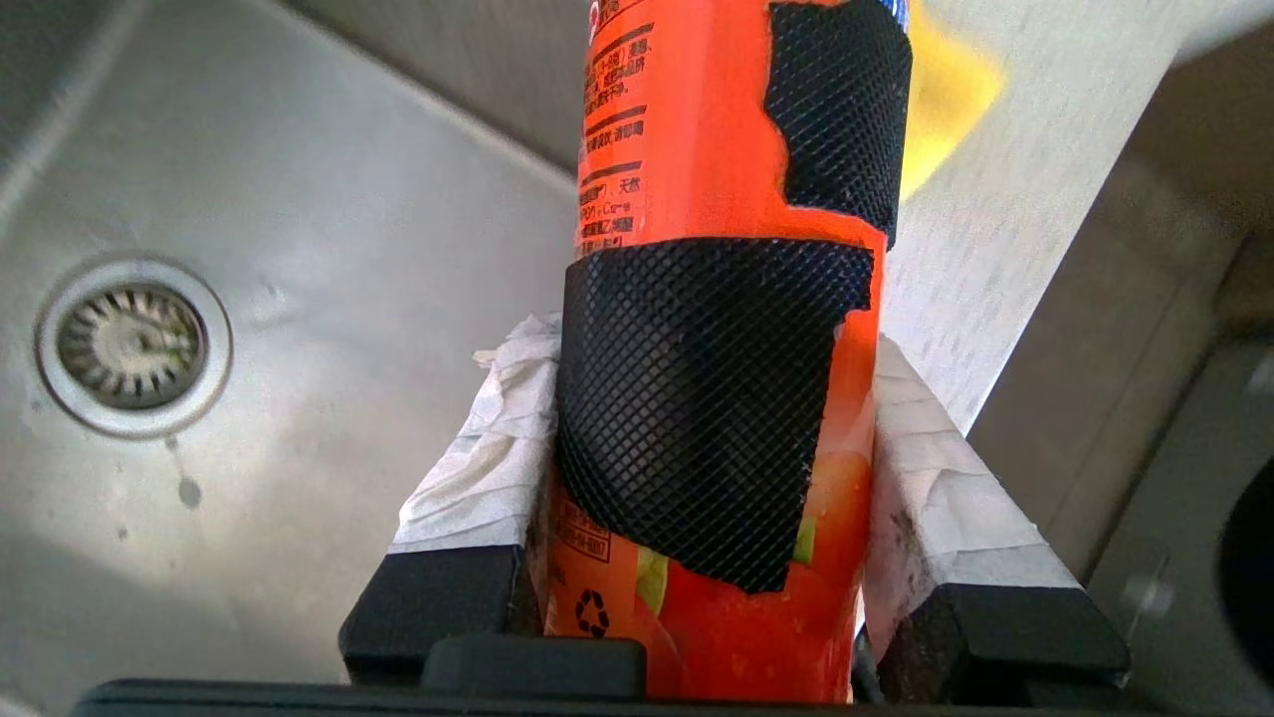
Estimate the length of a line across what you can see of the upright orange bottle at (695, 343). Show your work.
Actual span ≈ 5.1 cm
Edge pixels: (563, 332), (875, 359)
Apparent span = sqrt((875 - 563)^2 + (359 - 332)^2) = 313 px
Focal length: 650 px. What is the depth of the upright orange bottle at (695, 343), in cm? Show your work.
Depth = focal length * actual span / apparent span = 650 * 5.1 / 313 = 10.6 cm
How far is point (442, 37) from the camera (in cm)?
35.1
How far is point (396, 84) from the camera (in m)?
0.435
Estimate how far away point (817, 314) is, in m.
0.097
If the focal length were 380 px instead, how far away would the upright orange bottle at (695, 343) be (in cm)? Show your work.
Depth = focal length * actual span / apparent span = 380 * 5.1 / 313 = 6.2 cm
